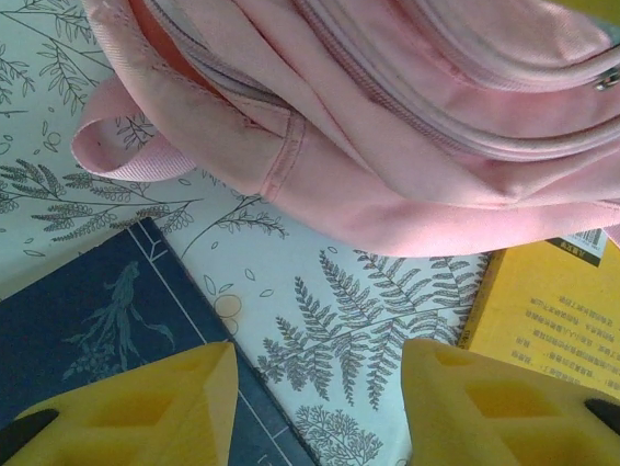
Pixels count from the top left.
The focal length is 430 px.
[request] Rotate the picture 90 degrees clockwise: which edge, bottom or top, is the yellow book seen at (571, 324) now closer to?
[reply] Bottom
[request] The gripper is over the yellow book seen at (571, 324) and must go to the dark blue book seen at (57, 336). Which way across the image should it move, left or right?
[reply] Left
